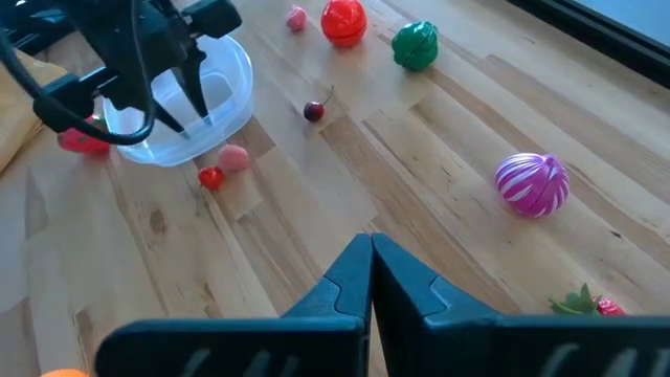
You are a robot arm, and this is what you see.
> What move in the plane normal to the approach direction makes the tool tip face the dark cherry at pixel [313, 110] head-on?
That's 3.9 cm left and 0.5 cm up.
> Is the dark cherry at pixel [313, 110] still farther away than 10 cm along the line the tool tip is pointing?
yes
